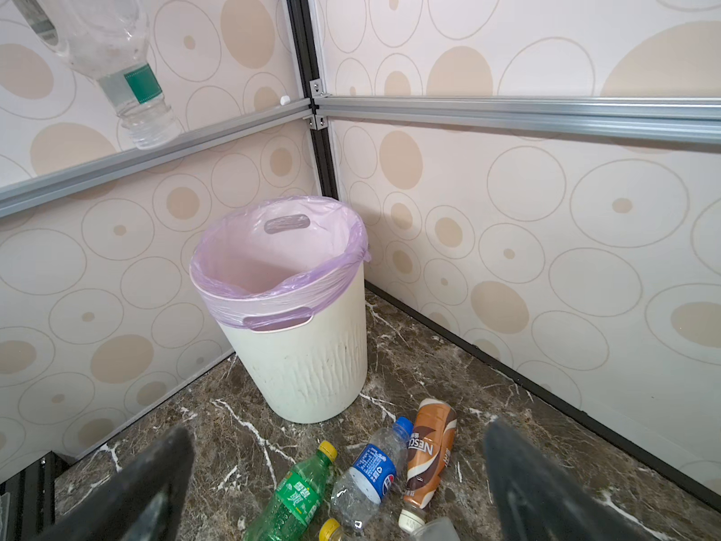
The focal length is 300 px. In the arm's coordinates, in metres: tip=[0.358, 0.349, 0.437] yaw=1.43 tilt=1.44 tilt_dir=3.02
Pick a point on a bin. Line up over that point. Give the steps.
Bin: pixel (303, 366)
Going straight down, the gripper lands: below the picture
Offset right in the picture ≈ -0.083 m
Offset up in the picture ≈ 0.242 m
Picture right, in the arm's axes = (cos(yaw), sin(yaw)) = (cos(1.43), sin(1.43)) = (0.140, 0.990)
Picture up, in the arm's axes = (-sin(yaw), cos(yaw)) = (-0.990, 0.140)
Move = offset right * picture right + offset up * picture up = -0.083 * (0.140, 0.990) + 0.242 * (-0.990, 0.140) = (-0.251, -0.048) m
New position = tip + move = (0.358, 0.349) + (-0.251, -0.048) = (0.107, 0.301) m
Length of the move = sqrt((-0.251)^2 + (-0.048)^2) = 0.256 m
Lined up already (within 0.02 m)? 0.256 >= 0.02, so no
